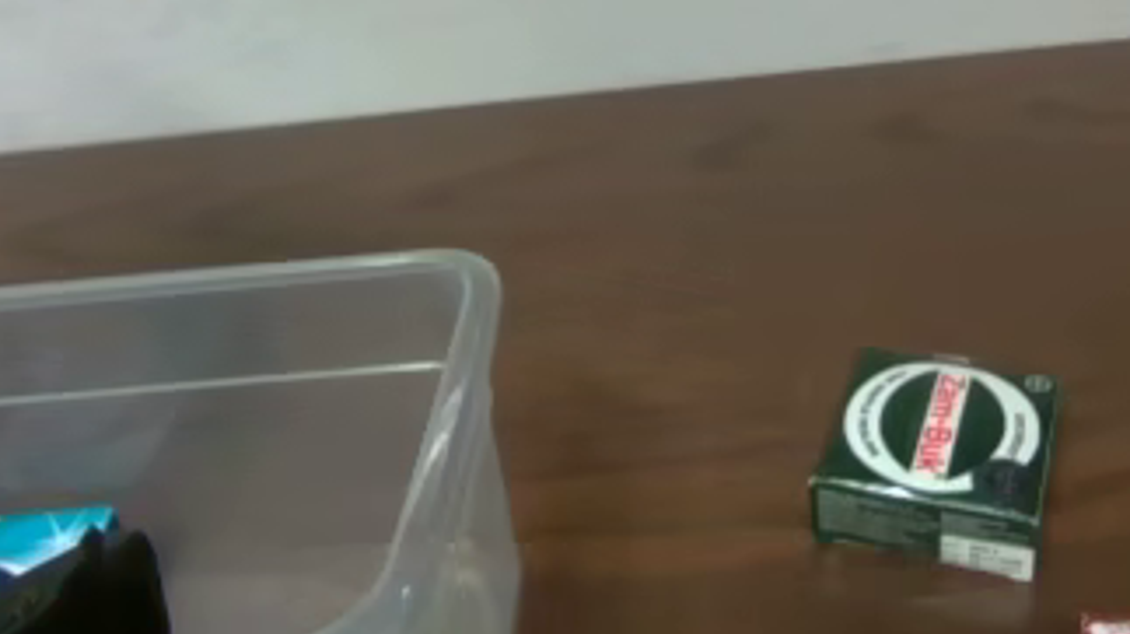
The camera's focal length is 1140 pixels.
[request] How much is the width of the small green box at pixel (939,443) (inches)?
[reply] Approximately 2.4 inches.
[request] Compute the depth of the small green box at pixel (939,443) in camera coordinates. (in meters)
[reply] Its depth is about 0.321 meters.
